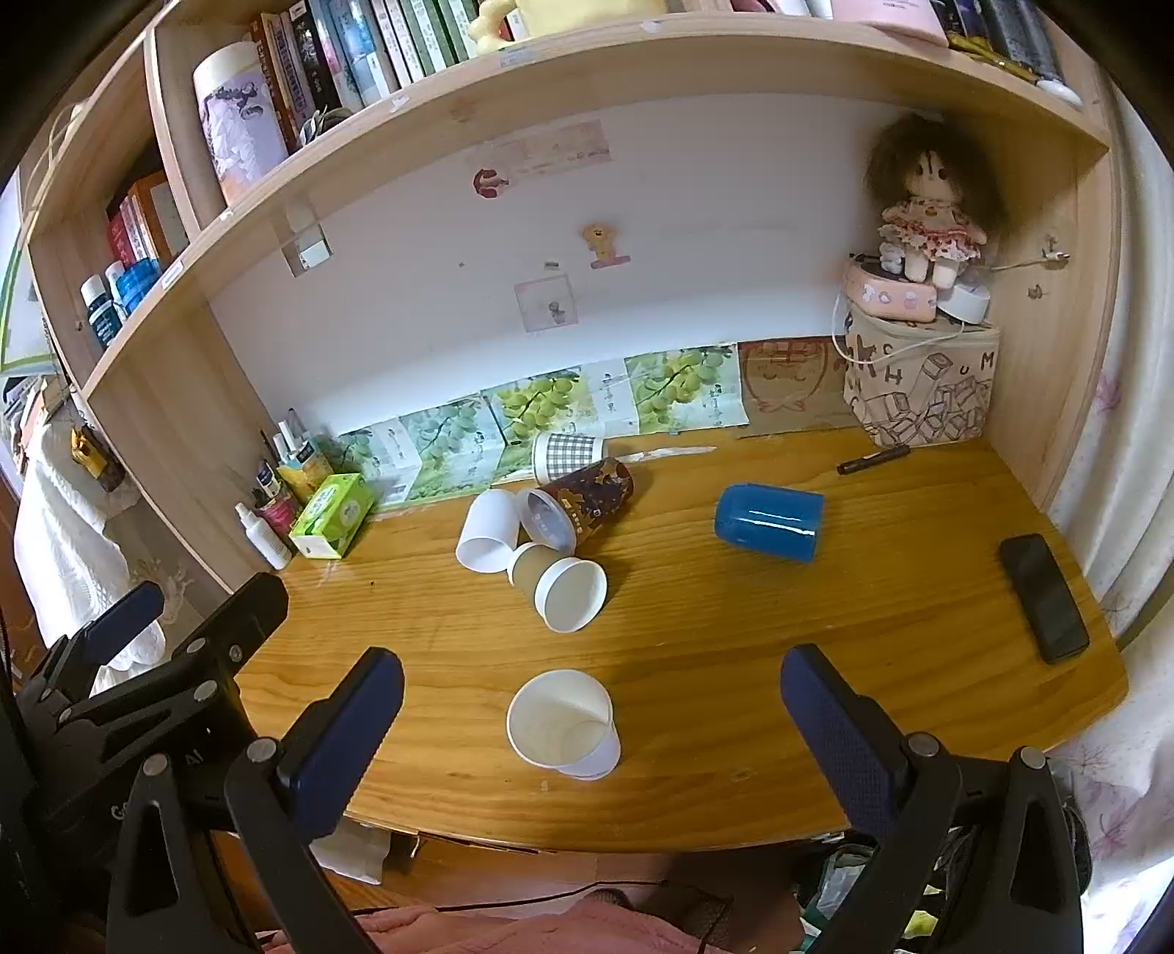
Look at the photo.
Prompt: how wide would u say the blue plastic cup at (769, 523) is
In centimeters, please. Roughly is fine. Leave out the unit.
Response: 7

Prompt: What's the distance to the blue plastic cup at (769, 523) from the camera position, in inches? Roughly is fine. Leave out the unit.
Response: 16

